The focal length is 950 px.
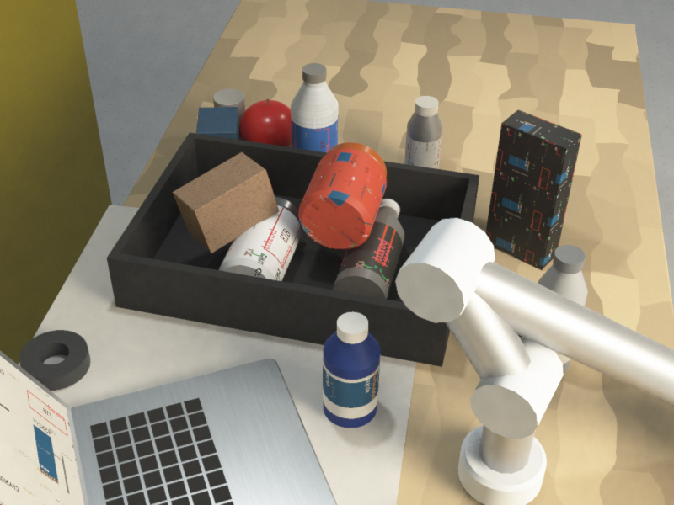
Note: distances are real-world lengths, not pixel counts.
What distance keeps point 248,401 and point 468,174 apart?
408mm

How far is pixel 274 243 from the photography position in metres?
1.083

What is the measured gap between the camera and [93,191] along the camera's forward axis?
6.681ft

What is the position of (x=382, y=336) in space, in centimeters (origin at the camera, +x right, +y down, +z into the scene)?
(4.9, 9.0, 102.3)

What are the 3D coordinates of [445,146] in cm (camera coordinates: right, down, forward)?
(15.5, -15.1, 135.9)

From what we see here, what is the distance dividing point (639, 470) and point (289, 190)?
563mm

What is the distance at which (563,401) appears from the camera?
39.28 inches

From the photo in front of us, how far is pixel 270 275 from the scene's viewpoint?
1.058m

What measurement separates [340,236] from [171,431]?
0.291 m

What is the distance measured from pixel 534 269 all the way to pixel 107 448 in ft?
1.792

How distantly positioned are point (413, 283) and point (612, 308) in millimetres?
417

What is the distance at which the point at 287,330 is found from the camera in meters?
1.052

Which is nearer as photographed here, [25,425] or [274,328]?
[25,425]

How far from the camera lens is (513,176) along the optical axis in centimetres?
110.7

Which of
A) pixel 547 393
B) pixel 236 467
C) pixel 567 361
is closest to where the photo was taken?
pixel 547 393

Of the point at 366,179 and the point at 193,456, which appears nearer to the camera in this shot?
the point at 193,456

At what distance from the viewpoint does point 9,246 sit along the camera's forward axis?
5.540 feet

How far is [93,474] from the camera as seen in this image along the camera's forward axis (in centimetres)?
90.3

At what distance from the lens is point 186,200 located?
105.9 centimetres

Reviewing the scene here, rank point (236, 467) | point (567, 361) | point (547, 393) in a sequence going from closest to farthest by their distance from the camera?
1. point (547, 393)
2. point (236, 467)
3. point (567, 361)

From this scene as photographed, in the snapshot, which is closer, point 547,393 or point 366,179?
point 547,393

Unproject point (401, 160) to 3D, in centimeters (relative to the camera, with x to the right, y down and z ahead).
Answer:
(9.0, -12.9, 133.2)

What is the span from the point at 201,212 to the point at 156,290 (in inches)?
4.06
